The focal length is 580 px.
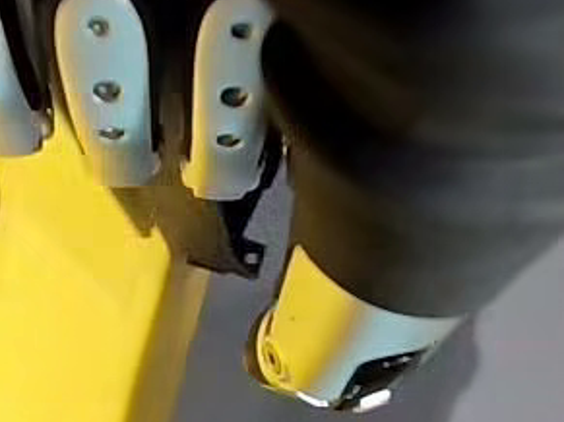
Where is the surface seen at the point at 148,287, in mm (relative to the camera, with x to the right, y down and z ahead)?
(-67, 38, 285)

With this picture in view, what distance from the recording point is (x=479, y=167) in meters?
0.070

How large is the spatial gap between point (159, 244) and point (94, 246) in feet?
0.214

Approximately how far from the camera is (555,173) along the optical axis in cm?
7.1

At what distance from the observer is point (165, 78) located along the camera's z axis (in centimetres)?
10.8

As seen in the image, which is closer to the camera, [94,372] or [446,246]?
[446,246]

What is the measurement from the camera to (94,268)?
0.226 meters

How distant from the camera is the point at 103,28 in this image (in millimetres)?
93

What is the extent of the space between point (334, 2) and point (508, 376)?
28.43 inches

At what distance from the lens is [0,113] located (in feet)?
0.330

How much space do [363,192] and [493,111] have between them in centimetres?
1.8

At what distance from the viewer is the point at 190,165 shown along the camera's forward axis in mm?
112

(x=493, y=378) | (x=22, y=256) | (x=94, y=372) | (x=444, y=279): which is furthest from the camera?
(x=493, y=378)

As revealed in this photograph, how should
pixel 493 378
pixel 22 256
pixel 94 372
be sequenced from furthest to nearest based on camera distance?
1. pixel 493 378
2. pixel 94 372
3. pixel 22 256

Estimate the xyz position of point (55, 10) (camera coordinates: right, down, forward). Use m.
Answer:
(-0.035, -0.031, 0.090)

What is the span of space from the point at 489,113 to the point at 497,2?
1.1 cm

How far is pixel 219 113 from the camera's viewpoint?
99mm

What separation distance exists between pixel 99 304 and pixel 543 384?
2.023 feet

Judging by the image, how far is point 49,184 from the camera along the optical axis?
18.3 cm

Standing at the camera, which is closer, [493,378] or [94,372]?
[94,372]

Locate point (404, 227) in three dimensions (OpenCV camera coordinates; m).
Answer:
(0.015, 0.002, 0.078)

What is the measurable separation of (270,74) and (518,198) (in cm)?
3.6

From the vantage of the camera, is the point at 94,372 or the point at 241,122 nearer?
the point at 241,122
